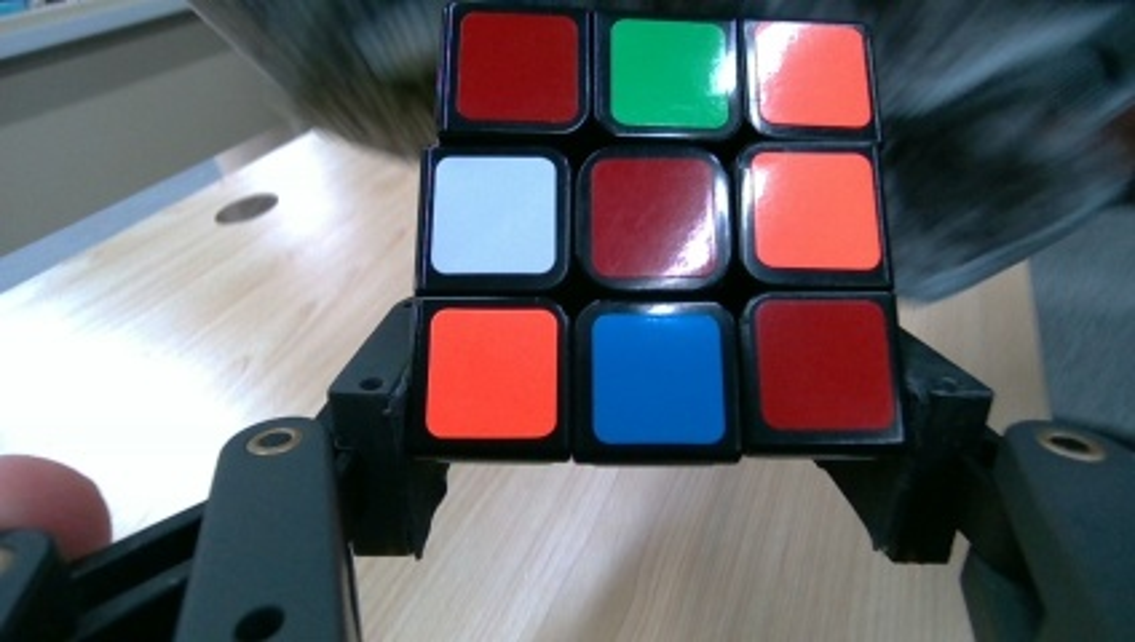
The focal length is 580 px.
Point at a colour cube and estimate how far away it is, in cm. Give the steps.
Pixel: (651, 287)
Edges: (422, 230), (885, 239)
Size in pixels = sqrt((885 - 422)^2 + (239 - 230)^2) = 463 px
Real size ≈ 6.3 cm
Depth = focal length * real size / size in pixels = 580 * 6.3 / 463 = 7.9 cm
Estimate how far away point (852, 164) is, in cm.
8.0
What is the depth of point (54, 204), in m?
1.245
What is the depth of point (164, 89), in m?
1.375
